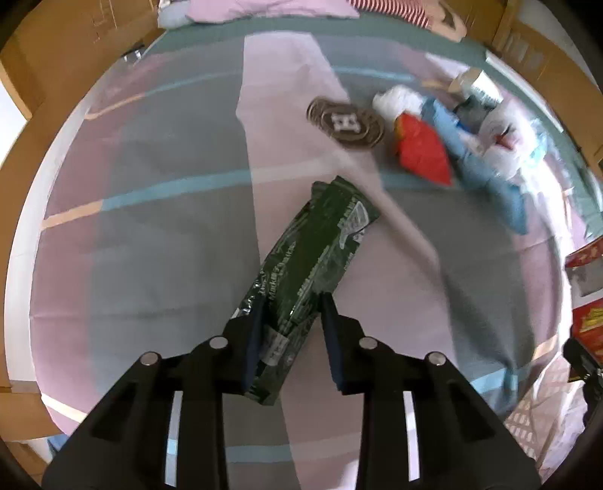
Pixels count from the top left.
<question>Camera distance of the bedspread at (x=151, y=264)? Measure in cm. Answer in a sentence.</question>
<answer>I'd say 15.2 cm.</answer>
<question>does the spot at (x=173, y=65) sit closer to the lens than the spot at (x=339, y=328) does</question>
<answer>No</answer>
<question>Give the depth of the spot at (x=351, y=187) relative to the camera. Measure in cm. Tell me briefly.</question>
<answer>14.3 cm.</answer>
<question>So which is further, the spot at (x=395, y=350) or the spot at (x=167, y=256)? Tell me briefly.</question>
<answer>the spot at (x=167, y=256)</answer>
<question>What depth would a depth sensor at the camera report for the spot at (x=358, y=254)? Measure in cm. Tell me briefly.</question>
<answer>Roughly 15.8 cm from the viewpoint.</answer>
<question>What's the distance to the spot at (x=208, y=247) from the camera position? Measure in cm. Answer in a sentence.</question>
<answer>It's roughly 15.8 cm from the lens.</answer>
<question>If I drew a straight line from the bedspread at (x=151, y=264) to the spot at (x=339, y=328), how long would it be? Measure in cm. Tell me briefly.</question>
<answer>14.3 cm or so.</answer>
